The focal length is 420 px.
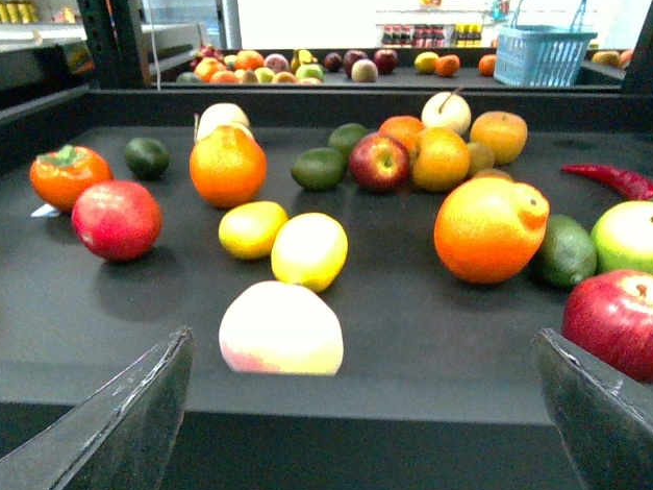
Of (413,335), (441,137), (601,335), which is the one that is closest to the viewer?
(601,335)

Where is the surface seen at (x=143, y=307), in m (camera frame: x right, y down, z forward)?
(-0.166, 0.056, 0.373)

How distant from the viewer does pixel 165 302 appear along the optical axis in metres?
0.38

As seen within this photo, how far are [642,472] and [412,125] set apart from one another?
0.59 m

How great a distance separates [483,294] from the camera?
0.38 meters

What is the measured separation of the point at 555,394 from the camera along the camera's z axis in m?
0.09

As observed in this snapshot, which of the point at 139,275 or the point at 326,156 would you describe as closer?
the point at 139,275

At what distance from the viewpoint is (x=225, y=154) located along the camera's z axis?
1.657 ft

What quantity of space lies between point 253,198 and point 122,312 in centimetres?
24.9

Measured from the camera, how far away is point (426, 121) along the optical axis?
2.476 ft

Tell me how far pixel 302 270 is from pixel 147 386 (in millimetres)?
285

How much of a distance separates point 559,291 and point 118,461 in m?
0.40

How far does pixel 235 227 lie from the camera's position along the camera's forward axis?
16.20 inches

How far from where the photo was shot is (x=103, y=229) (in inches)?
15.61

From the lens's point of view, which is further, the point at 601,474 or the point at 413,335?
the point at 413,335

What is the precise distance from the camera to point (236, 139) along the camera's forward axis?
51.9 centimetres

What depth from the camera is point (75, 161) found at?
1.632 ft

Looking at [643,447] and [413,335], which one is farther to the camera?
[413,335]

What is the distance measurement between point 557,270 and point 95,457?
0.39m

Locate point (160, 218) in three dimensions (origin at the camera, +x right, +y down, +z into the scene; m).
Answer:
(-0.176, -0.028, 0.440)

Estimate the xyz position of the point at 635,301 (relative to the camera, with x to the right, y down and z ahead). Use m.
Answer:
(0.190, 0.035, 0.252)

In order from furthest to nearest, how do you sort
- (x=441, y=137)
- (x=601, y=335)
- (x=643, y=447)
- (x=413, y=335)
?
1. (x=441, y=137)
2. (x=413, y=335)
3. (x=601, y=335)
4. (x=643, y=447)

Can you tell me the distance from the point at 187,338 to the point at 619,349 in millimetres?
256
